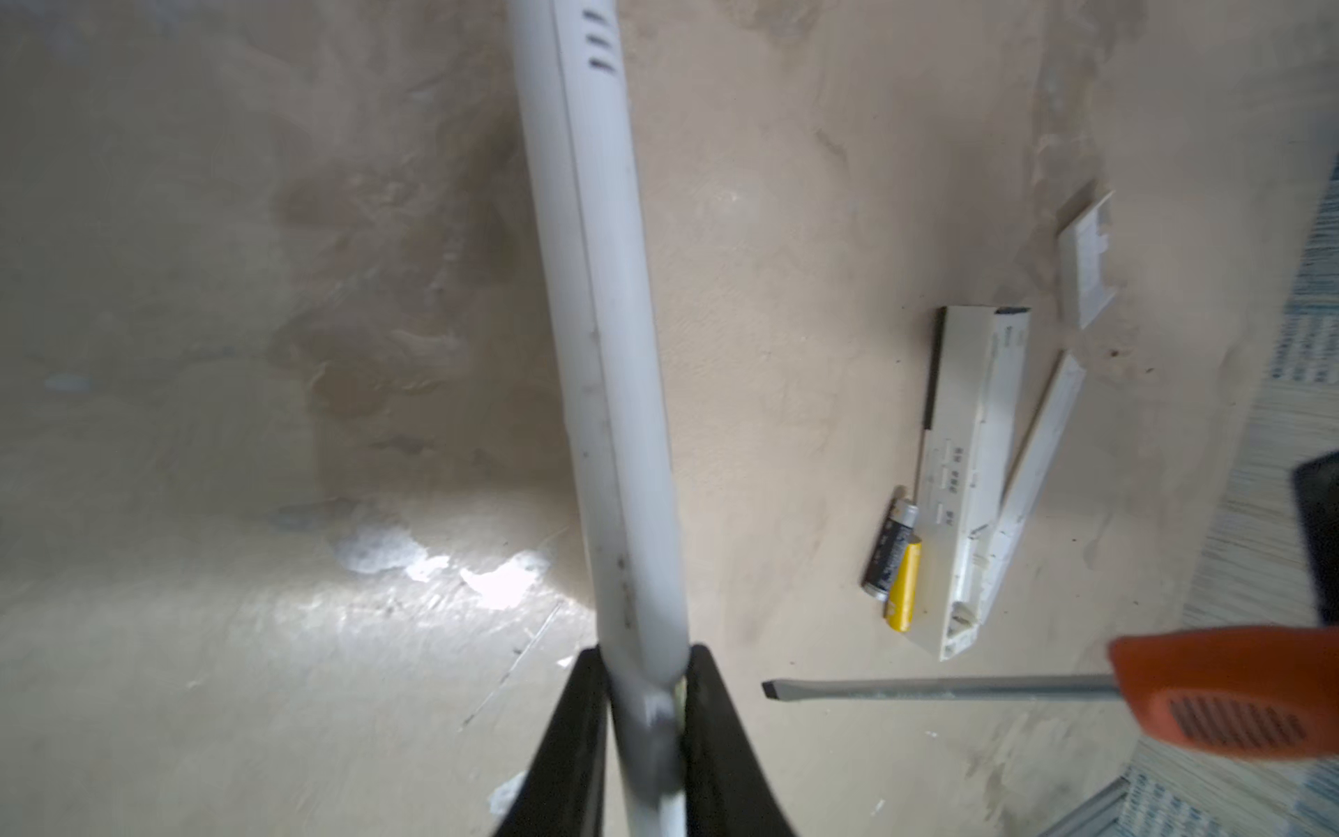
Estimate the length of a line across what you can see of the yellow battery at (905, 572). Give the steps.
Real span ≈ 4.3 cm
Edges: (896, 630), (911, 539)
Apparent span = √((911 - 896)² + (630 - 539)²) = 92 px
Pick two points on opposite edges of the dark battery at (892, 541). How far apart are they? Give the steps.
Real span ≈ 4.3 cm
Edges: (872, 596), (908, 500)
Apparent span = √((908 - 872)² + (596 - 500)²) = 103 px
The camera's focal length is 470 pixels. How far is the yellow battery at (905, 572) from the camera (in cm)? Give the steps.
Distance = focal length · real span / apparent span = 470 · 4.3 / 92 = 22.0 cm
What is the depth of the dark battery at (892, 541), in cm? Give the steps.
Distance = focal length · real span / apparent span = 470 · 4.3 / 103 = 19.6 cm
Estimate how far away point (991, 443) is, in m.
0.20
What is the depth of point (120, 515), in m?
0.09
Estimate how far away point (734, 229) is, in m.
0.14
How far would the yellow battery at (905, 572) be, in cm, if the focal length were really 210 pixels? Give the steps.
Distance = focal length · real span / apparent span = 210 · 4.3 / 92 = 9.8 cm
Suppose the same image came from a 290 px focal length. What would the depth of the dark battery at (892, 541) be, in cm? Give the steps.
Distance = focal length · real span / apparent span = 290 · 4.3 / 103 = 12.1 cm
